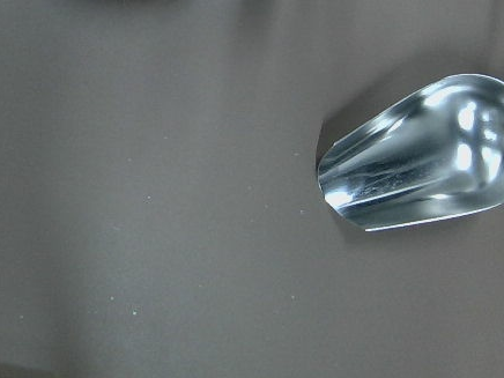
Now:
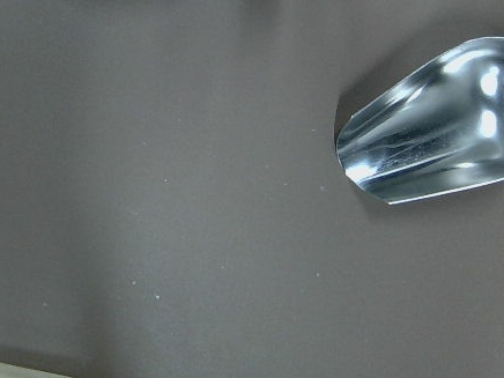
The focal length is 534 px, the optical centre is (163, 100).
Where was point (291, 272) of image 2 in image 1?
[268, 293]
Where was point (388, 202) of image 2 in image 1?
[365, 229]
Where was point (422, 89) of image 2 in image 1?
[403, 120]
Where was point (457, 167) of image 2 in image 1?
[432, 197]
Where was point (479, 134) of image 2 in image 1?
[454, 167]
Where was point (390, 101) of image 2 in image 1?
[371, 130]
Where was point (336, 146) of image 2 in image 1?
[318, 171]
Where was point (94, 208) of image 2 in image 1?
[76, 222]
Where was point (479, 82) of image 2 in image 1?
[456, 116]
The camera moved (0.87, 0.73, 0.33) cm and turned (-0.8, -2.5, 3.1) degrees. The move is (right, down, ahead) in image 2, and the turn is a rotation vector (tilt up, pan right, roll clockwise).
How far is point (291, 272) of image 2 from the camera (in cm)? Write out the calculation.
In image 1: (268, 293)
Lens distortion: small
With the camera's turn undone = (268, 293) rotated by (0.8, 2.5, -3.1) degrees = (302, 280)
Disparity in x = 302 - 291 = 11 px
Pixels from centre = 302 - 163 = 139 px
Depth = (focal length * move right - pixels from centre * move ahead) / disparity = (534 * 0.87 - 139 * 0.33) / 11 = (464.58 - 45.87) / 11 = 418.71 / 11 = 38.1 cm
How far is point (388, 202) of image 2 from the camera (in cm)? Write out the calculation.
In image 1: (365, 229)
Lens distortion: small
With the camera's turn undone = (365, 229) rotated by (0.8, 2.5, -3.1) degrees = (398, 211)
Disparity in x = 398 - 388 = 10 px
Pixels from centre = 398 - 163 = 235 px
Depth = (focal length * move right - pixels from centre * move ahead) / disparity = (534 * 0.87 - 235 * 0.33) / 10 = (464.58 - 77.55) / 10 = 387.03 / 10 = 38.7 cm
